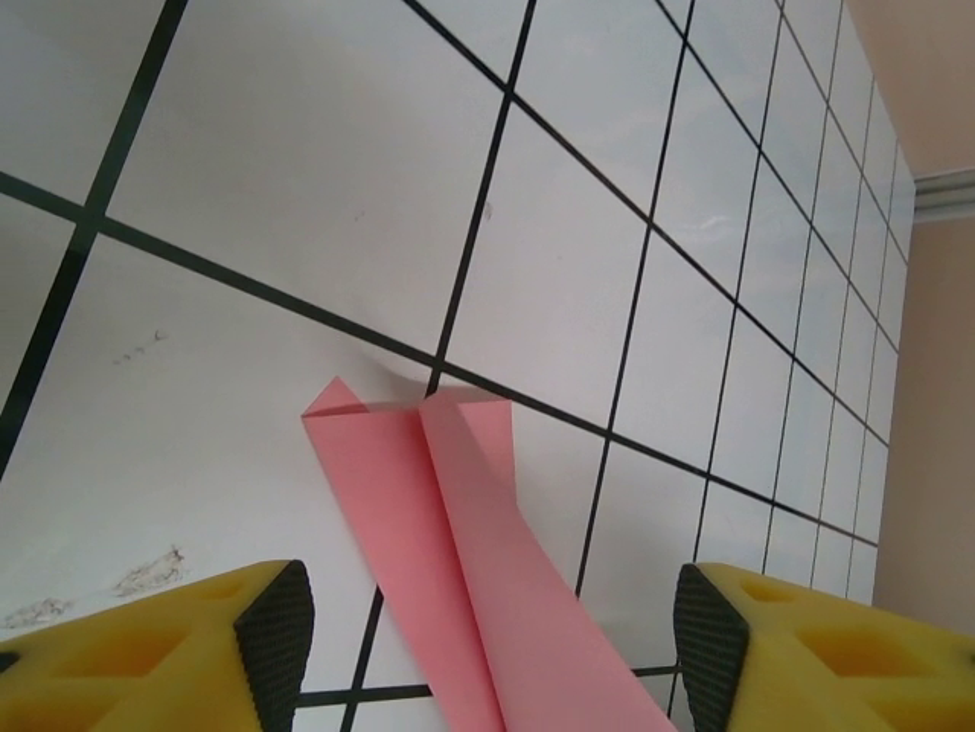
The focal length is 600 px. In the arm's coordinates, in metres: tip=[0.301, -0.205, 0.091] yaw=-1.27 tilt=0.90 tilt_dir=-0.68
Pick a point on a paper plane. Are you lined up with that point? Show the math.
Paper plane: at (459, 520)
Spot straight below the gripper: (255, 503)
Error right in the image ~ 0.061 m
Error up in the image ~ -0.014 m
Image right, in the arm's axes = (cos(yaw), sin(yaw)) = (cos(-1.27), sin(-1.27)) = (0.296, -0.955)
Image up, in the arm's axes = (-sin(yaw), cos(yaw)) = (0.955, 0.296)
Move = error right * image right + error up * image up = 0.061 * (0.296, -0.955) + (-0.014) * (0.955, 0.296) = (0.005, -0.062) m
New position = tip + move = (0.301, -0.205) + (0.005, -0.062) = (0.306, -0.267) m
Length of the move = sqrt(0.005**2 + (-0.062)**2) = 0.062 m
Lined up (within 0.02 m)? 0.062 >= 0.02, so no
